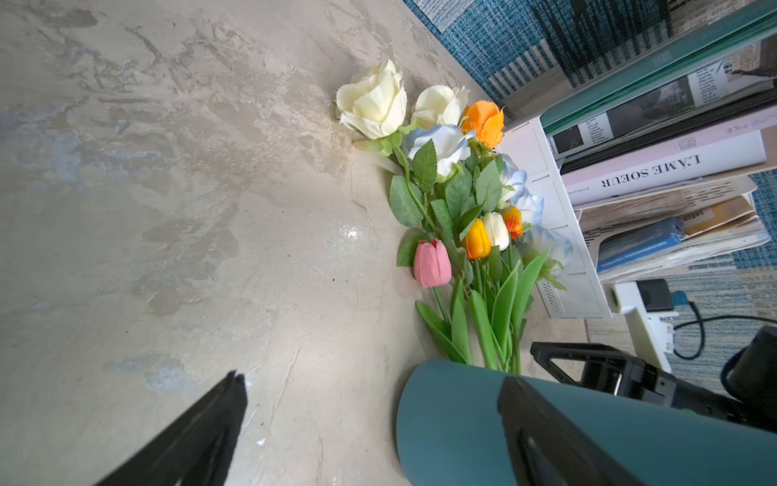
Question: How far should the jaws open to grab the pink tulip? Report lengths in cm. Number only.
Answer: 3.4

